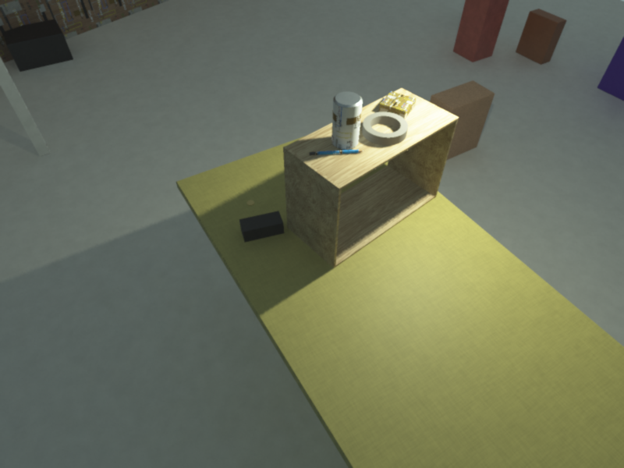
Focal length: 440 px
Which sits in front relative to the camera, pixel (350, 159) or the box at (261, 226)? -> When pixel (350, 159) and the box at (261, 226) are compared by distance to the camera, the closer is pixel (350, 159).
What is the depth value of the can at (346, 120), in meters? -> From where the picture was taken, the can at (346, 120) is about 1.01 meters away.
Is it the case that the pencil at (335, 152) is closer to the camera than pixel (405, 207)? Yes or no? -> yes
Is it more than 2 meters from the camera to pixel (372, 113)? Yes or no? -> no
